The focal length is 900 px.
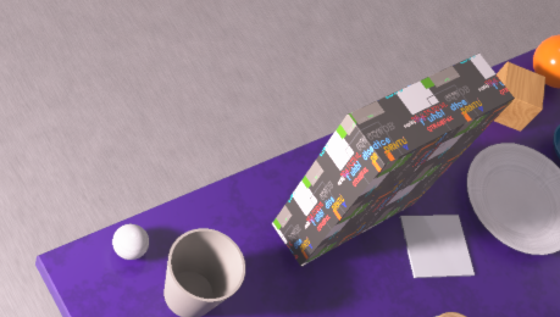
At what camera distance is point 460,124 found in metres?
0.986

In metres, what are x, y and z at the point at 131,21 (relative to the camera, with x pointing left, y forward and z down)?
(0.362, 2.208, -0.334)

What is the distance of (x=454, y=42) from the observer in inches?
98.54

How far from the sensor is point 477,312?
3.927 feet

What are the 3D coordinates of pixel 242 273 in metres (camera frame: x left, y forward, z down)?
(0.043, 1.017, 0.130)

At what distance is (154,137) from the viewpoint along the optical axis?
6.780ft

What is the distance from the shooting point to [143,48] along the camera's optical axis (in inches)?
85.81

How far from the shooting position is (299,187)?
3.540 feet

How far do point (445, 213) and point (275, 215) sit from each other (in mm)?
251

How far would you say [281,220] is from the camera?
45.09 inches

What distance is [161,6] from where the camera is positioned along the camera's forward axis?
7.408ft

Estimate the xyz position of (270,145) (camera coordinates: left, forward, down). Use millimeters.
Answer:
(23, 2151, -30)

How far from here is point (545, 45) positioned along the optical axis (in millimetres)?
1404
